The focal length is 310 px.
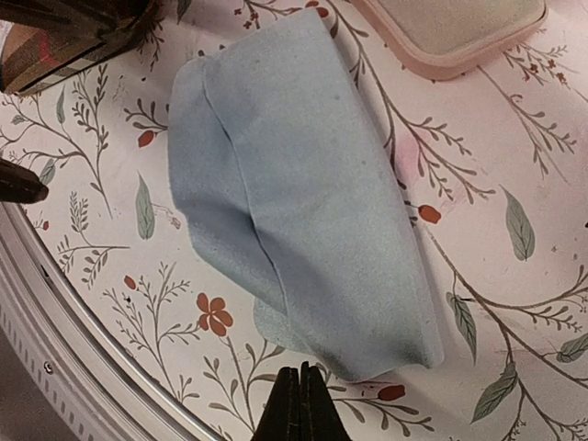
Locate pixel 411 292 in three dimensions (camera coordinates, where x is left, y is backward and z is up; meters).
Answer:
(-0.039, -0.098, -0.025)

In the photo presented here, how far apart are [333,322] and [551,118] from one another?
113mm

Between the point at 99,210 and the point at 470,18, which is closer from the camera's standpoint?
the point at 470,18

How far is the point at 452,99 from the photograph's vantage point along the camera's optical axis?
98 mm

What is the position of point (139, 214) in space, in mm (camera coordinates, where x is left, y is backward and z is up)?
(73, -134, 2)

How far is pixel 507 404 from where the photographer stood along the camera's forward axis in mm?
92

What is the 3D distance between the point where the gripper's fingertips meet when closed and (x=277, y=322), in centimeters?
2.8

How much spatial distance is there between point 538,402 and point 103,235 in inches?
8.67

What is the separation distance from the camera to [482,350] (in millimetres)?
96

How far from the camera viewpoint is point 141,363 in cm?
13.8

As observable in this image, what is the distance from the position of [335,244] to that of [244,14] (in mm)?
107

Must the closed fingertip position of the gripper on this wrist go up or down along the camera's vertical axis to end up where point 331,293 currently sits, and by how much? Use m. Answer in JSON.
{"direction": "up", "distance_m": 0.026}

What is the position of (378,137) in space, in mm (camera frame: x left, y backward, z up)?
(-28, -101, 27)

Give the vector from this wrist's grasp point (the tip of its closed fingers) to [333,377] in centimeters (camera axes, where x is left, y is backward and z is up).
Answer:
(-1.3, -1.8, -1.0)

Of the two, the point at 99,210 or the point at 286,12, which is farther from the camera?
the point at 99,210

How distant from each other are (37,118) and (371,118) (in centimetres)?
22.3

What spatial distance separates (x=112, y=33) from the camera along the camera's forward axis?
112 millimetres

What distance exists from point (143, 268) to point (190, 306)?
0.099 feet

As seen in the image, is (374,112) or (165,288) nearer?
(374,112)

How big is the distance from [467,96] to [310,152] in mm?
62

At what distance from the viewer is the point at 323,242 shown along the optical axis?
0.11 metres

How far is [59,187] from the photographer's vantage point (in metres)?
0.15

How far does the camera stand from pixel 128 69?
0.14 meters

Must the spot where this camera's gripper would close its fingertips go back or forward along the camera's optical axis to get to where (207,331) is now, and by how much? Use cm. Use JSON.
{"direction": "forward", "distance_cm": 3.3}

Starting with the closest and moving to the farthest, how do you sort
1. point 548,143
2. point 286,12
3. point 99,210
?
1. point 548,143
2. point 286,12
3. point 99,210

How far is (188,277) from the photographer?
0.419 ft

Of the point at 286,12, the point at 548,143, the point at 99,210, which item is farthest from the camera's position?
the point at 99,210
